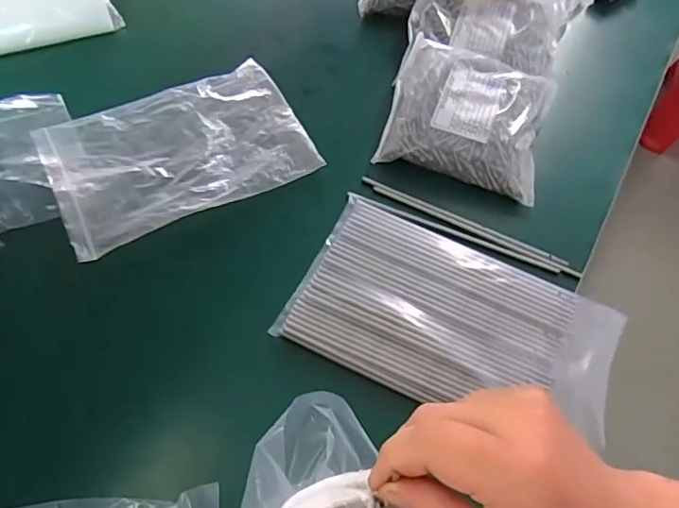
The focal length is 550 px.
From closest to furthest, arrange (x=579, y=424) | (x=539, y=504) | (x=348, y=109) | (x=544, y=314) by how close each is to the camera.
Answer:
(x=539, y=504) → (x=579, y=424) → (x=544, y=314) → (x=348, y=109)

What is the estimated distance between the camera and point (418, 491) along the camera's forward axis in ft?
0.732

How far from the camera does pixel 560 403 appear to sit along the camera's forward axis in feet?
1.669

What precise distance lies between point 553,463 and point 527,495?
1.5 centimetres

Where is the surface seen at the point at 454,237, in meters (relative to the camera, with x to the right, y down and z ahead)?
(0.129, -0.019, 0.610)

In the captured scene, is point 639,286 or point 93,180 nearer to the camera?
point 93,180

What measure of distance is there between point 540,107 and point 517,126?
59 millimetres

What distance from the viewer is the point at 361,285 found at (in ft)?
1.872

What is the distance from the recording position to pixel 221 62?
781 mm

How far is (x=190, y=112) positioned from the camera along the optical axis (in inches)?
26.15

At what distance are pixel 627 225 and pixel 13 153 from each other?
1.782 meters

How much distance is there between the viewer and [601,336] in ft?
1.796

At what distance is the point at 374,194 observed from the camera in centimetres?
63.4

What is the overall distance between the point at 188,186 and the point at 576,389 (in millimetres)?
457

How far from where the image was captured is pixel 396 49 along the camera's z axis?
0.713 metres

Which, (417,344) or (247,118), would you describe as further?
(247,118)

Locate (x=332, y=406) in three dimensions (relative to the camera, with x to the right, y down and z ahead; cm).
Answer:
(-0.5, 9.9, 35.4)

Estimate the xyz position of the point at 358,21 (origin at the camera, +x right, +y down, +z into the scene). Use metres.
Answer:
(0.027, -0.325, 0.761)

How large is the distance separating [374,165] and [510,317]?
0.236 metres

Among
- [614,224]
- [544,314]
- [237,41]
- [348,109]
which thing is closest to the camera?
[544,314]

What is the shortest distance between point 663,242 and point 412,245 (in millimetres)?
1496

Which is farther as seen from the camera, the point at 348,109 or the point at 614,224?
the point at 614,224

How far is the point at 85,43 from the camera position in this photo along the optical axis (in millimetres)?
720
